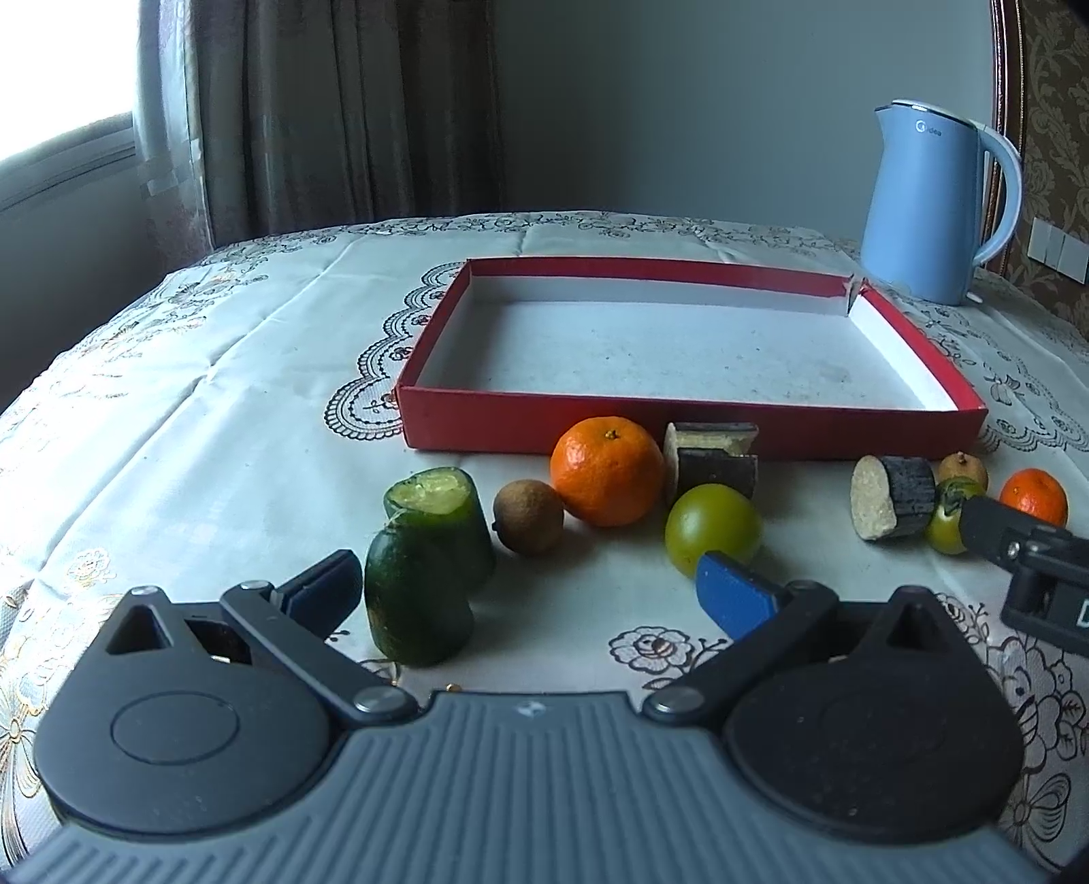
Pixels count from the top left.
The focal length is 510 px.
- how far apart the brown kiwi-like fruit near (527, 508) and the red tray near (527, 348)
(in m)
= 0.15
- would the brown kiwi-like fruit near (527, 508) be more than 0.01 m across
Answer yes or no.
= Yes
